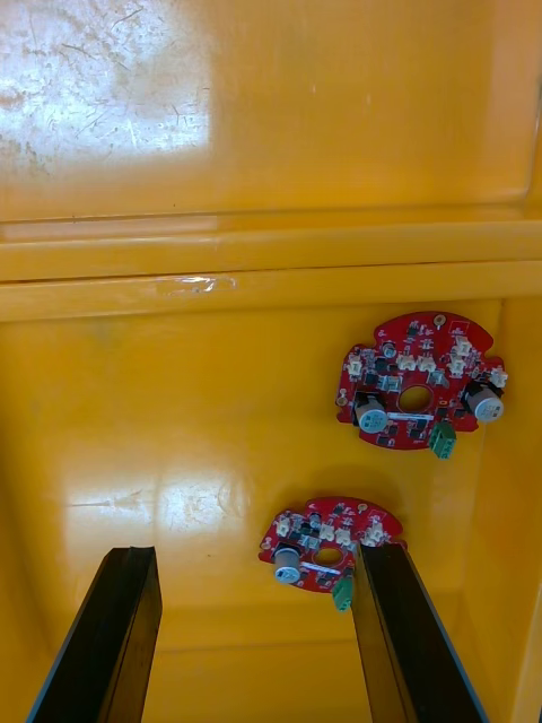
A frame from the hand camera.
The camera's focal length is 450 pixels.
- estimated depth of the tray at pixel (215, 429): 265mm
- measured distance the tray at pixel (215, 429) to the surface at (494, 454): 169mm
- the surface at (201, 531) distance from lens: 290mm
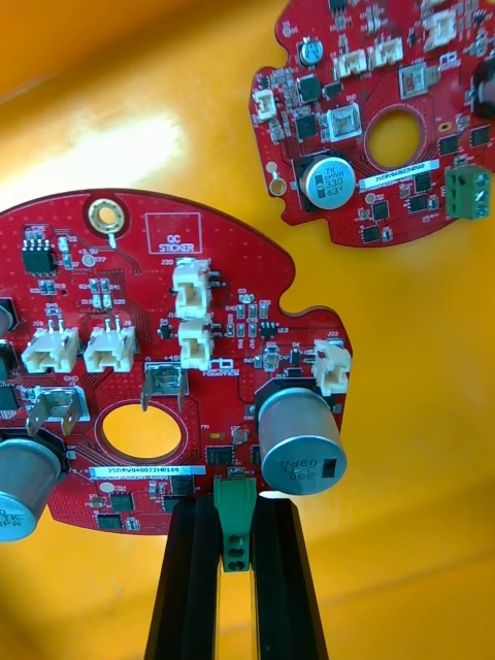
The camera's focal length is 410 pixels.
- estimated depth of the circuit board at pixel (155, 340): 92mm
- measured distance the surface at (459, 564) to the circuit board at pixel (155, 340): 204mm
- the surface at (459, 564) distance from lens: 199mm
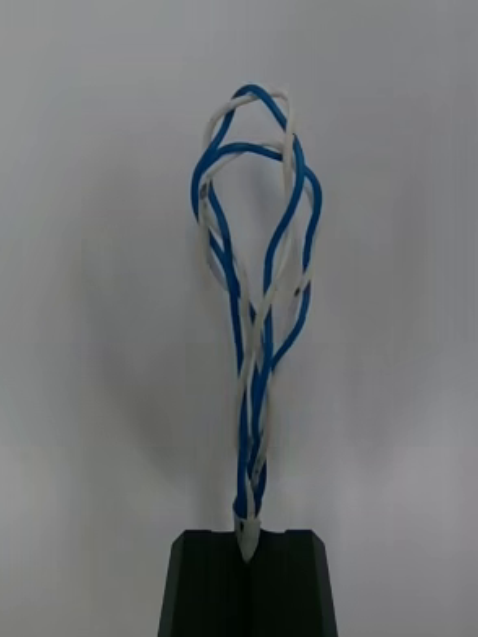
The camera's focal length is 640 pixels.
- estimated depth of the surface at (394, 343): 111mm
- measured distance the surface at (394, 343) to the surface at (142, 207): 49mm
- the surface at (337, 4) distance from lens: 92mm
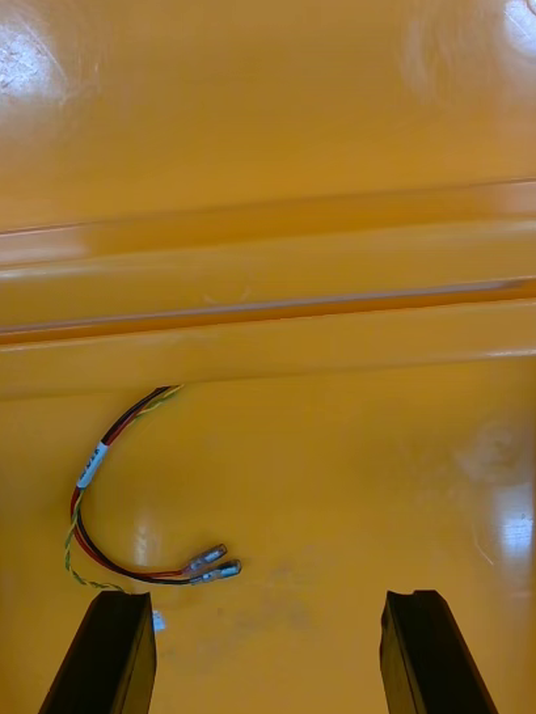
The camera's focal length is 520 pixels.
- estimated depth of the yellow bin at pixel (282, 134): 171mm
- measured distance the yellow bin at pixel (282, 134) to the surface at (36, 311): 99mm
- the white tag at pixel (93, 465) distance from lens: 206mm
